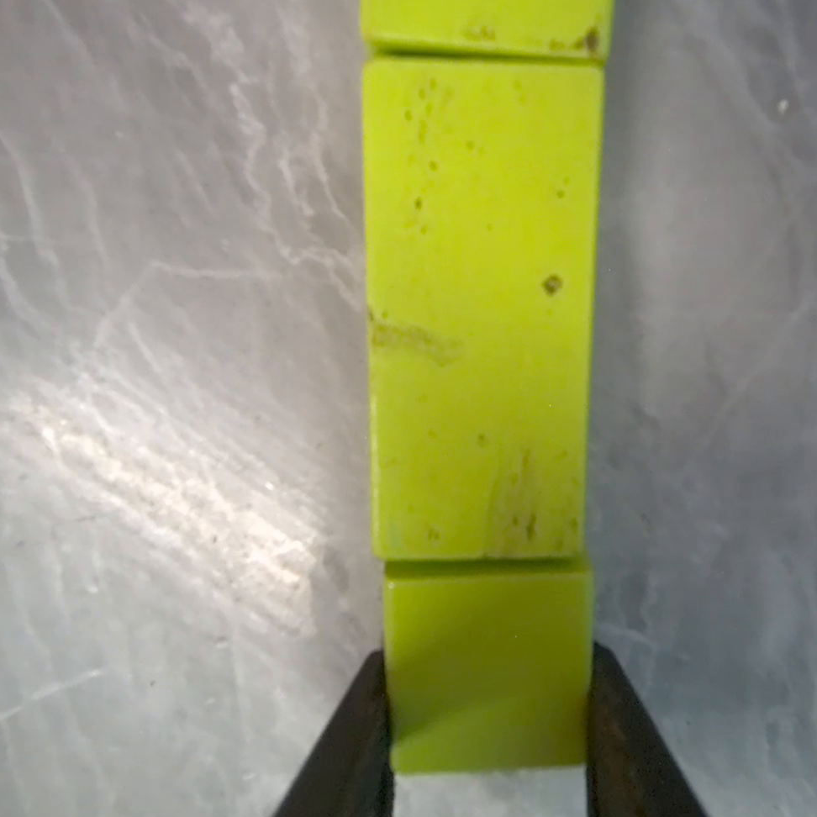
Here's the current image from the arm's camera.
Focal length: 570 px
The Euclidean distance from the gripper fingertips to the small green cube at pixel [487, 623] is 2.2 cm.
